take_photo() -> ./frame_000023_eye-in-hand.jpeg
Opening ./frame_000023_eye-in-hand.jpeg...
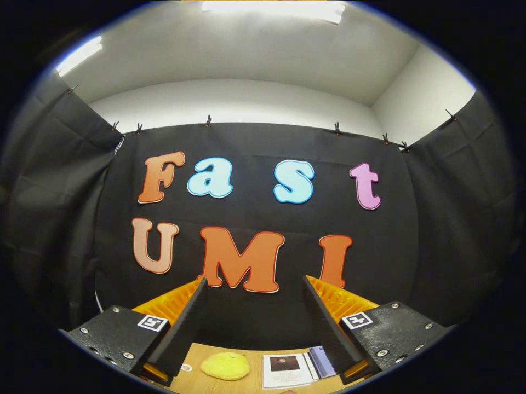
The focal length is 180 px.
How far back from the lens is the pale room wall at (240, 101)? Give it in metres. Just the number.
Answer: 2.09
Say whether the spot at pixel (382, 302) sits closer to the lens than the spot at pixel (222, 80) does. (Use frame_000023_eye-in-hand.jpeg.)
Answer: Yes
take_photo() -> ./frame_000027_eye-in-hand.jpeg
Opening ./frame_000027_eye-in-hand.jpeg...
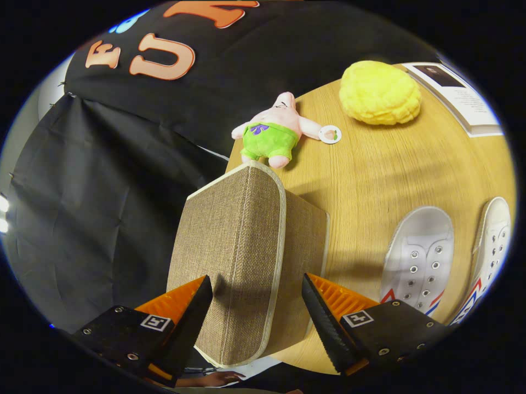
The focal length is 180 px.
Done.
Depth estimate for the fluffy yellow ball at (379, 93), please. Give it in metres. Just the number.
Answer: 0.19
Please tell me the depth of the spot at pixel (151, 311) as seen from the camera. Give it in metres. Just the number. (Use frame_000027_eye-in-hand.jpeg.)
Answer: 0.07
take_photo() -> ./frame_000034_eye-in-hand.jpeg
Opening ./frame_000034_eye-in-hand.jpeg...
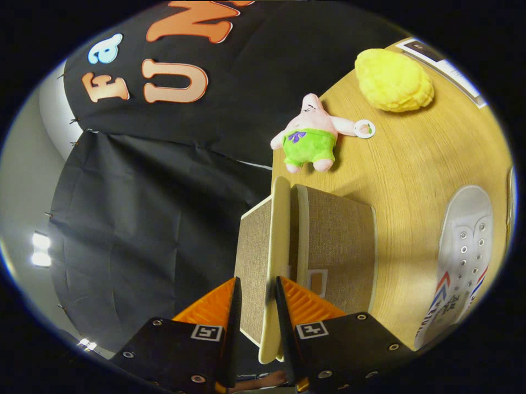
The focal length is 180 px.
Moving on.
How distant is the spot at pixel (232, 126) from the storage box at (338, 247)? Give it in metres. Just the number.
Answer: 0.83
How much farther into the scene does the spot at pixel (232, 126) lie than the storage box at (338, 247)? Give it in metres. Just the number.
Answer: 0.63
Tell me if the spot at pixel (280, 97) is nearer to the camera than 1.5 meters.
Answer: Yes
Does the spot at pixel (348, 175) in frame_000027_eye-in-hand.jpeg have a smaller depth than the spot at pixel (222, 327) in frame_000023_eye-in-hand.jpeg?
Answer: Yes
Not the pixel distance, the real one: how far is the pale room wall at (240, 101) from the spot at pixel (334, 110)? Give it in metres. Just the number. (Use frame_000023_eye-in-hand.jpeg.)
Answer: 1.42
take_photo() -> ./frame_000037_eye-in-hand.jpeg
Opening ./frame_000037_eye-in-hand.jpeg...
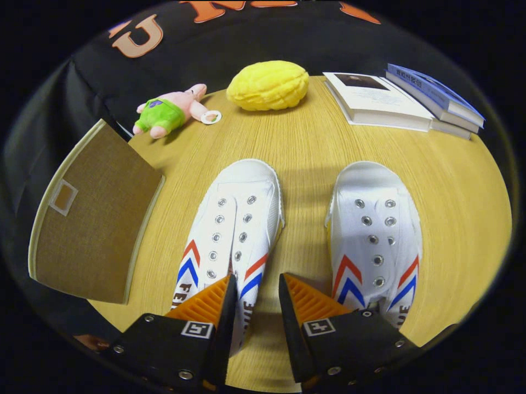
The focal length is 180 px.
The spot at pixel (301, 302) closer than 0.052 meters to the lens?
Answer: No
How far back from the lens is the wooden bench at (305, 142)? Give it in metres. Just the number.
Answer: 0.25
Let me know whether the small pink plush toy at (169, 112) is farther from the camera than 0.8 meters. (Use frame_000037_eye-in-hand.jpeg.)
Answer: No
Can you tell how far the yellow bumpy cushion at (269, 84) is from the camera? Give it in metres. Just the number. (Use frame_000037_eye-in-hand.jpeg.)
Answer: 0.25
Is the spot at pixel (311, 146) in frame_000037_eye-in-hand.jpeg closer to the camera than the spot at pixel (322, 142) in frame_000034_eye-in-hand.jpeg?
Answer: Yes
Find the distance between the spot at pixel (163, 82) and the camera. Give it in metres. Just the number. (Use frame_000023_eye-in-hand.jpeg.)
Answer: 2.14
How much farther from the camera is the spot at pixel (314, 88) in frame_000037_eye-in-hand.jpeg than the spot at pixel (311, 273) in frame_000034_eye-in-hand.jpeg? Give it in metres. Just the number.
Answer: 0.18
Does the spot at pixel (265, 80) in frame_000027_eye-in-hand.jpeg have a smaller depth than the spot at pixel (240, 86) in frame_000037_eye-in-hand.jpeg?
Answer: No
